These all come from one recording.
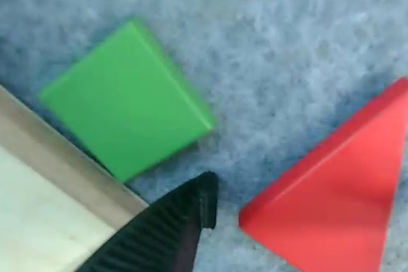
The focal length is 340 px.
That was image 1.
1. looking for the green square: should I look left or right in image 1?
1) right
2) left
2
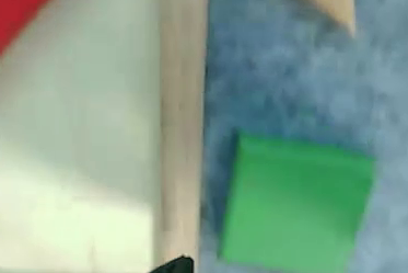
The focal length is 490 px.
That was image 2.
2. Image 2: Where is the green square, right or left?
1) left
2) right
2
